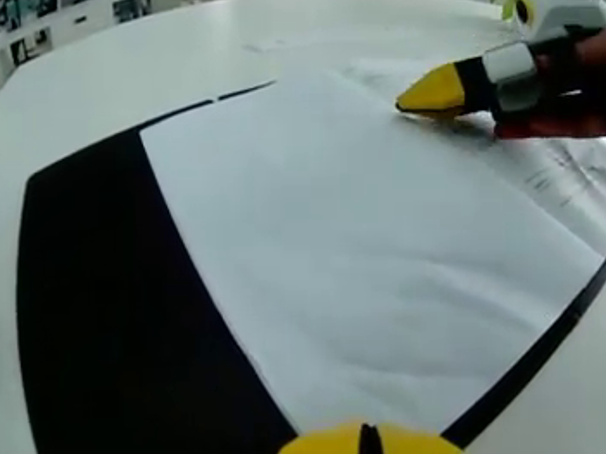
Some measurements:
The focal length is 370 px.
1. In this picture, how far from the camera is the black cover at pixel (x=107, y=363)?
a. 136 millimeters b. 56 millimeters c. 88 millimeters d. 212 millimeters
a
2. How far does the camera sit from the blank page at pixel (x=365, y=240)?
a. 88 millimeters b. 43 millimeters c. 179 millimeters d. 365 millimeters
c
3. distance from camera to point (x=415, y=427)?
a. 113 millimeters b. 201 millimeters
a
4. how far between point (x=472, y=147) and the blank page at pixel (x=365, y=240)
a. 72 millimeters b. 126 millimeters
b
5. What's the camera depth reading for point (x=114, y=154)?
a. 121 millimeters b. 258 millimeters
b
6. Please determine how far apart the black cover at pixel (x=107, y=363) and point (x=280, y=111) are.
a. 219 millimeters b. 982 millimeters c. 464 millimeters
a
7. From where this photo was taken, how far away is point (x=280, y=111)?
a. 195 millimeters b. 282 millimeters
b
